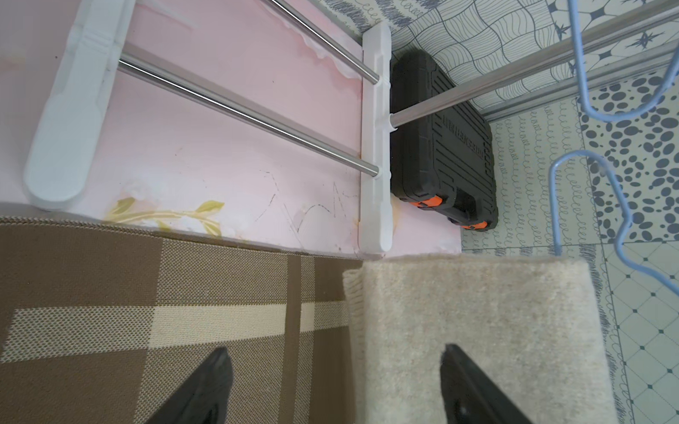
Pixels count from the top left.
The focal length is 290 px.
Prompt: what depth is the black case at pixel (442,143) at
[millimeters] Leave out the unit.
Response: 545

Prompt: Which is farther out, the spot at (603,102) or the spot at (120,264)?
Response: spot at (603,102)

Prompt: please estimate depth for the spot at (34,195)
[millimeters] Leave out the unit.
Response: 185

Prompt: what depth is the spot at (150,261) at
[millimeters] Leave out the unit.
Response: 254

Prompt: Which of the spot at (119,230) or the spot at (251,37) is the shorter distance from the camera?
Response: spot at (119,230)

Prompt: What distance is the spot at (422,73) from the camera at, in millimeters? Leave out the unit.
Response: 531

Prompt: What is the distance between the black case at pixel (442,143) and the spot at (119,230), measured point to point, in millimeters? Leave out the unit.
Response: 505

